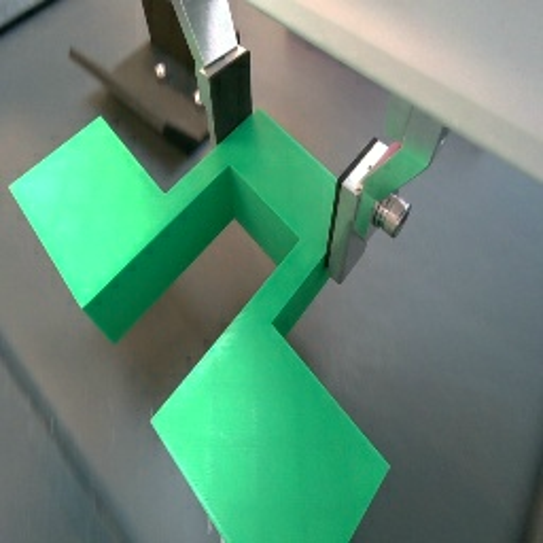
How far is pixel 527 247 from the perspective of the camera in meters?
0.228

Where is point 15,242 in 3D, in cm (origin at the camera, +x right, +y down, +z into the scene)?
(-18.7, -1.6, 24.5)

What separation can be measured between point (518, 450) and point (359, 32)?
0.636ft

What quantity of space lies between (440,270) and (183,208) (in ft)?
0.569

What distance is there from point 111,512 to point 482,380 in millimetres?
214

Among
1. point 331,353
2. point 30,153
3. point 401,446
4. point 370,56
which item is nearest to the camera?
point 370,56

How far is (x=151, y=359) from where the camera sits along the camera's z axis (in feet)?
0.673

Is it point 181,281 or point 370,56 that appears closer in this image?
point 370,56

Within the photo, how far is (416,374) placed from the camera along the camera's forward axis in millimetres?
195

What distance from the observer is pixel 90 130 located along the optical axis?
163mm

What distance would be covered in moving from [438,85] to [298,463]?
0.089 metres

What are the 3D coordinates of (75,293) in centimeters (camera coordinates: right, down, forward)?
(-7.7, 0.7, 13.2)

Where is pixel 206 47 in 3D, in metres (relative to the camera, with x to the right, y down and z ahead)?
(-0.025, -0.072, 0.141)

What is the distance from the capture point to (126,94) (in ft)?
0.831

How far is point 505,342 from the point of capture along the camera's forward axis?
20.1 centimetres

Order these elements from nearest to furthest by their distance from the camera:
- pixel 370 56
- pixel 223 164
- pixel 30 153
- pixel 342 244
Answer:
pixel 370 56, pixel 342 244, pixel 223 164, pixel 30 153

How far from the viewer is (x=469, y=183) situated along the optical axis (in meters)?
0.253

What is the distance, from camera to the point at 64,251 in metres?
0.139

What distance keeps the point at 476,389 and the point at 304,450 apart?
13.7 cm

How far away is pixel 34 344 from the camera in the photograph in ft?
0.695

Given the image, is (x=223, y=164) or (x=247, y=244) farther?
(x=247, y=244)

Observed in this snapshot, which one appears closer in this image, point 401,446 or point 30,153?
point 401,446

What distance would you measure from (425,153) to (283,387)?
0.240 ft
